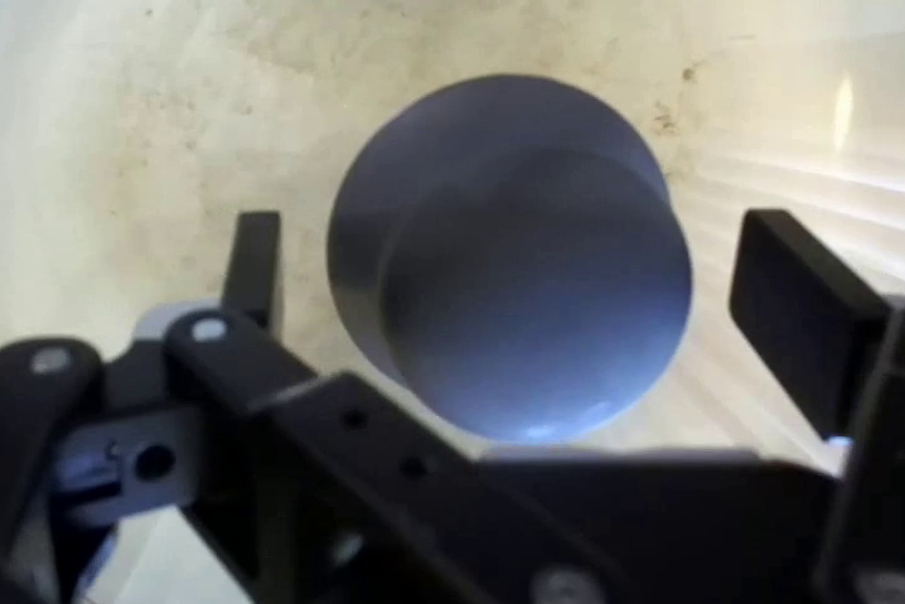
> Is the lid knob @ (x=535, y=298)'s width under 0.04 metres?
Nope.
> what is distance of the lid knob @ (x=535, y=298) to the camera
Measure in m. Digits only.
0.154
